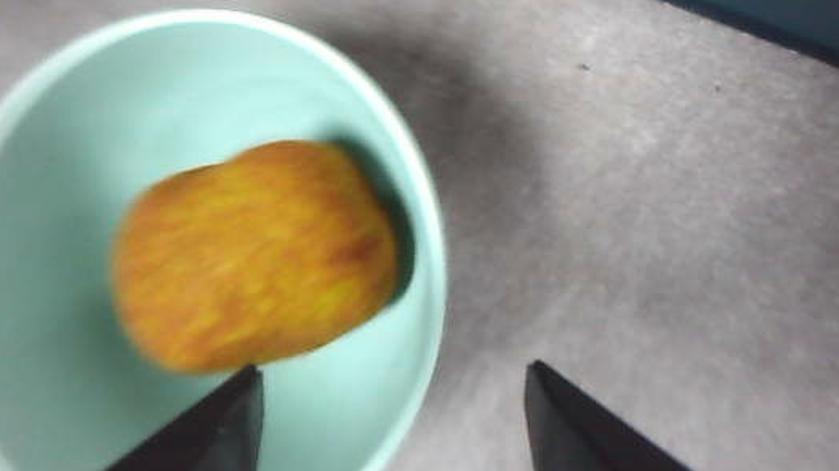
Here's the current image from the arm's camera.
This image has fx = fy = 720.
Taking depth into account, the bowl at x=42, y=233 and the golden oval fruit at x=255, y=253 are seven centimetres apart.
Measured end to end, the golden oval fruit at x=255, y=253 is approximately seven centimetres.
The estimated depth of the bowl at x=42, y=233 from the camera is nineteen centimetres.
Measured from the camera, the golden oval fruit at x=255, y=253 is sixteen centimetres away.
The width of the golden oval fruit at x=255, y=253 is five centimetres.
